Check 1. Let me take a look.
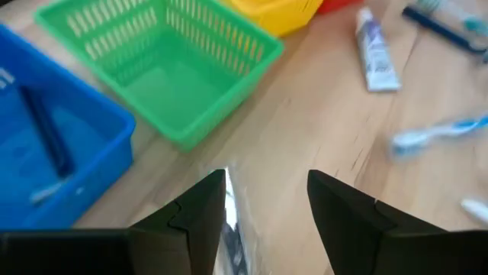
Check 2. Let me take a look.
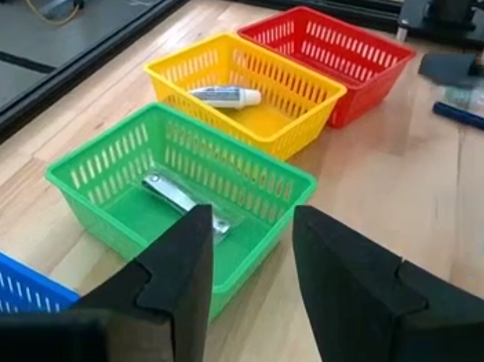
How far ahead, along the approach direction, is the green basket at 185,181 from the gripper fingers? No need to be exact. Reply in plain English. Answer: Estimated 0.24m.
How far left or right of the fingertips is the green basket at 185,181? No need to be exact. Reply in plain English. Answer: My estimate is 0.04m left.
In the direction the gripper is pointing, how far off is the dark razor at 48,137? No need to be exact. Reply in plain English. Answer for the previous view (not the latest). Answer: Looks like 0.08m.
